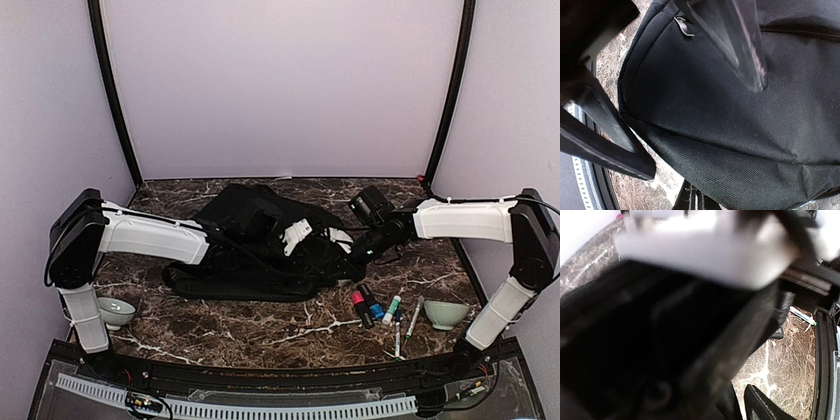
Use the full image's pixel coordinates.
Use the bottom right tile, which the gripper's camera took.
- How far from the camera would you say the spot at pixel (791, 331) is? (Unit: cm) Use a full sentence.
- The spot at pixel (791, 331) has a depth from the camera of 24.5cm.
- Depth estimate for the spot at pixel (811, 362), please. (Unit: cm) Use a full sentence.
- Measured from the camera, the spot at pixel (811, 362) is 21.3cm away.
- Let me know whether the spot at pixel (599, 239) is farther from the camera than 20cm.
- Yes.
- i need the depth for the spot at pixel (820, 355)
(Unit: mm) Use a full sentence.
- Relative to the camera, the spot at pixel (820, 355) sits at a depth of 219mm.
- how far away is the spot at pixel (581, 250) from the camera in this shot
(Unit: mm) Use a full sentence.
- Looking through the camera, the spot at pixel (581, 250) is about 357mm away.
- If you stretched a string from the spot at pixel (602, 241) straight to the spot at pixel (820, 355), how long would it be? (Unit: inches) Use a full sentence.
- The spot at pixel (602, 241) and the spot at pixel (820, 355) sit about 25.5in from each other.
